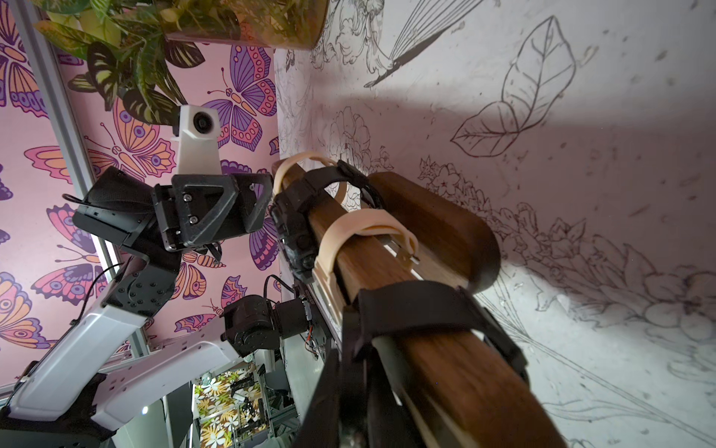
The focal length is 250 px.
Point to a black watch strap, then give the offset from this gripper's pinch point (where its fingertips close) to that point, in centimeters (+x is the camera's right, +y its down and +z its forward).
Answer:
(419, 306), offset (2.2, -2.4, -1.1)

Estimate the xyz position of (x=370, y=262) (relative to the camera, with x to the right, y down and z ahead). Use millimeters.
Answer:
(8, 18, 111)

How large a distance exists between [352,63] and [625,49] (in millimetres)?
211

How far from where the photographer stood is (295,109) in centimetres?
44.2

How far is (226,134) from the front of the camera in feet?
2.015

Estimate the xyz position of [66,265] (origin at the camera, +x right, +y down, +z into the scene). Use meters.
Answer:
(-0.641, 0.096, 0.564)

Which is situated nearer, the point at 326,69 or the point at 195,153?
the point at 195,153

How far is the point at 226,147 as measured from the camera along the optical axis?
0.625 meters

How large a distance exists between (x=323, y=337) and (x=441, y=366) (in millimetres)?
402

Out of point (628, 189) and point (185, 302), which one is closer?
point (628, 189)

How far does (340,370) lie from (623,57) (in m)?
0.140

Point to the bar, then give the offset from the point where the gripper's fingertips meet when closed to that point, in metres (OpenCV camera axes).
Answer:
(457,369), offset (0.029, -0.012, -0.026)

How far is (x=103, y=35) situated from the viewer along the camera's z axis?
251 mm

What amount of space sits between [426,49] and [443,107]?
0.040 meters

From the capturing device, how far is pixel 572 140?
104mm

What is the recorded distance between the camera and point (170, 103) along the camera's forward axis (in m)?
0.301

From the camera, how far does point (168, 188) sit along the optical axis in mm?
253

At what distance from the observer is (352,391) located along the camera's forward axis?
0.073m

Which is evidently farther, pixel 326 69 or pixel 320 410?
pixel 326 69
